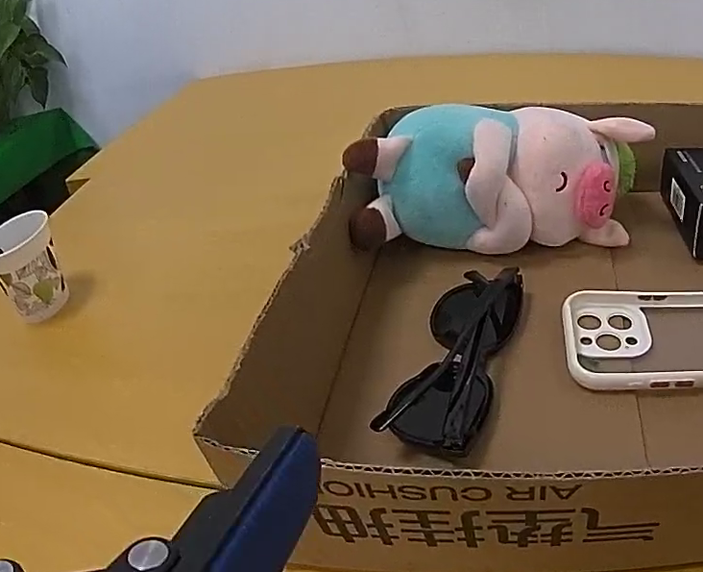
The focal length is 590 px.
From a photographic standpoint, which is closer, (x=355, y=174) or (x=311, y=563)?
(x=311, y=563)

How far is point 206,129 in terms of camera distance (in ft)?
2.513

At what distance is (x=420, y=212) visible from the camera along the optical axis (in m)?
0.382

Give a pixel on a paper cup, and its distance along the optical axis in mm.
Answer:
(24,268), 425 mm

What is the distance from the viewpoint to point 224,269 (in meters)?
0.469

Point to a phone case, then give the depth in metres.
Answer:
[687,338], 0.304 metres

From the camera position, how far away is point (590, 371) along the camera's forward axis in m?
0.299

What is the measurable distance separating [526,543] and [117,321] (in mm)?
350

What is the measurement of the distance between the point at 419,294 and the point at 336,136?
33.5 cm

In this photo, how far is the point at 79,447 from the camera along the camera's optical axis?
33.8 cm

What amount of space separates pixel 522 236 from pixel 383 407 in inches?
5.88

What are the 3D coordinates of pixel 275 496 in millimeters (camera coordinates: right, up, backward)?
(-15, -36, -98)

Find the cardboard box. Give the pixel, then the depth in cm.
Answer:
(616, 526), 18.0 cm

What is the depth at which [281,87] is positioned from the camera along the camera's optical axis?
0.866m

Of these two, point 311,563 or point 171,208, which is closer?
point 311,563

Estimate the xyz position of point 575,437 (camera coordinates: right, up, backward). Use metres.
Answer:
(0.108, -0.077, -0.272)

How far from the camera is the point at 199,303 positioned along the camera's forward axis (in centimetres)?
43.7

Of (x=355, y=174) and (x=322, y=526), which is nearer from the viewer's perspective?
(x=322, y=526)

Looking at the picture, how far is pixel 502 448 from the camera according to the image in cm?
27.8

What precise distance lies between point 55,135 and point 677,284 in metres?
1.169

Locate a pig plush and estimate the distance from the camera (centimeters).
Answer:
[499,186], 35.9 centimeters
